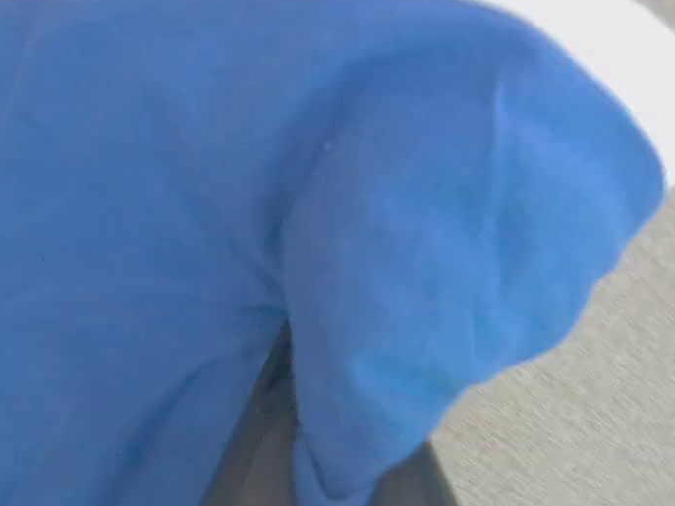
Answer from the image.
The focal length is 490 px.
viewer distance to the point at 646,479 (millimeters) = 202
camera range to the point at 121,277 (millimeters) = 136
greater camera distance (the point at 546,502, the point at 45,384) = point at 546,502
the point at 474,455 observed depth (millimeters) = 178
foreground pick, the point at 667,465 vs the point at 103,300 = point at 103,300
